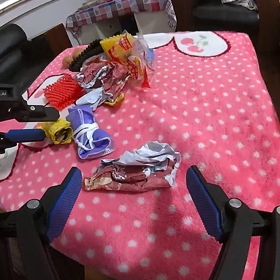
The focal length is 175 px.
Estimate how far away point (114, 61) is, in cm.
25.4
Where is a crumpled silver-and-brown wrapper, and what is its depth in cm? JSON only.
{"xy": [136, 172], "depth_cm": 14.4}
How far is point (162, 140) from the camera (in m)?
0.182
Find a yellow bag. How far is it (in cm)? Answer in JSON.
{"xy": [58, 131], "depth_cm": 19.2}
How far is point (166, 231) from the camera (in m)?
0.113
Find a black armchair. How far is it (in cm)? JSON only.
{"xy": [210, 12], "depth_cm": 107.5}
